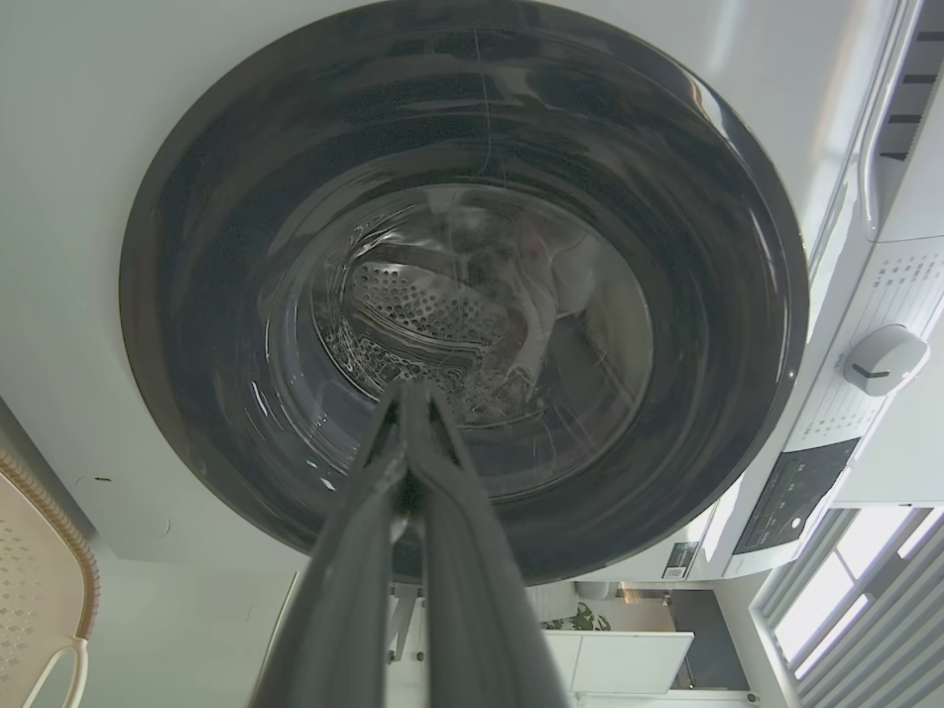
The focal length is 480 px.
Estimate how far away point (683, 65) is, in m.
0.266
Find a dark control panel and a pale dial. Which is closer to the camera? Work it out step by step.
Dark control panel: at (796, 492), depth ≈ 48.6 cm
Pale dial: at (884, 359), depth ≈ 37.3 cm
Comparison: 37.3 < 48.6
Answer: pale dial
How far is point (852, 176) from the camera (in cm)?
31.3
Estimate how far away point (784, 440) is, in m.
0.436
